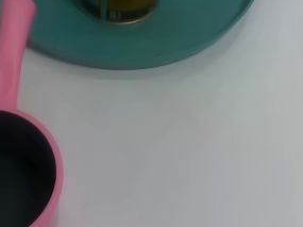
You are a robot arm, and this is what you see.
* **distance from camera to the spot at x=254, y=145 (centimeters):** 42.5
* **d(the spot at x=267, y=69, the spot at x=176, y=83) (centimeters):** 6.8
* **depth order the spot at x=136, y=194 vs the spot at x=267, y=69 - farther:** spot at x=267, y=69
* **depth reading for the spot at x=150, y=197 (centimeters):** 39.7
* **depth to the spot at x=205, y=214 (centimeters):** 39.5
